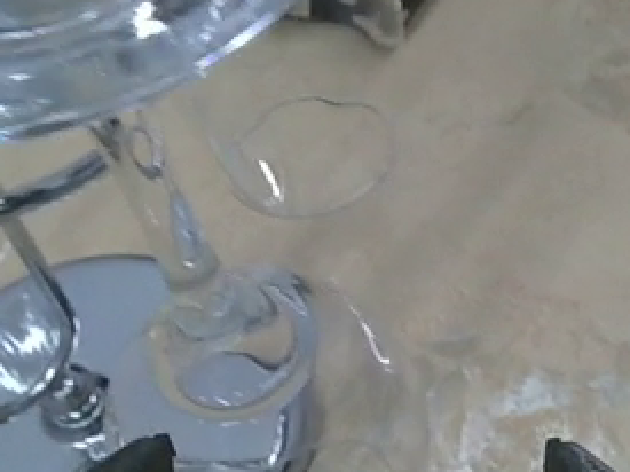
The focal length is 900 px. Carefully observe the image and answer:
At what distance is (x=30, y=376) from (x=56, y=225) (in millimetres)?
93

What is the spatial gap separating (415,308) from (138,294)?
0.11 m

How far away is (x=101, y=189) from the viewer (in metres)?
0.41

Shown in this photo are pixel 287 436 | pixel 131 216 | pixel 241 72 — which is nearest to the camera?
pixel 287 436

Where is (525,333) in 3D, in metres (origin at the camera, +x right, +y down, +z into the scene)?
(0.082, 0.038, 0.338)

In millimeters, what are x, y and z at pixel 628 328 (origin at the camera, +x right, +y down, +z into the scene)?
(121, 36, 334)

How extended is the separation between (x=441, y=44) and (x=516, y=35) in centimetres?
3.8

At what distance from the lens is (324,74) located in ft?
1.45

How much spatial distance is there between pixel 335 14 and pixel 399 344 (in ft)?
0.61

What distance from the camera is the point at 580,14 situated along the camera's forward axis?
0.45 metres

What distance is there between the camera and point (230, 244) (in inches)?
15.15

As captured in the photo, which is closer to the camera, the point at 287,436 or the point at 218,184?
the point at 287,436

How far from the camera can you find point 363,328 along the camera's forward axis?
1.147 feet

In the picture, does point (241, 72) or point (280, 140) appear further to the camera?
point (241, 72)

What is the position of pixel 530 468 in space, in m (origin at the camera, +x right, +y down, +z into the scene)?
(0.076, 0.082, 0.304)

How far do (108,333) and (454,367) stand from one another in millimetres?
130

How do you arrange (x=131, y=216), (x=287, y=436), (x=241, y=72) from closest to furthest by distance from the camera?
(x=287, y=436)
(x=131, y=216)
(x=241, y=72)

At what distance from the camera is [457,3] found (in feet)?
1.51

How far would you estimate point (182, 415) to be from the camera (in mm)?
313

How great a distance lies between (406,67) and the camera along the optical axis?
0.44 metres

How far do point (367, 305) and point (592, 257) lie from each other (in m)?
0.09

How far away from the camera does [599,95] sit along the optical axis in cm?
41.1
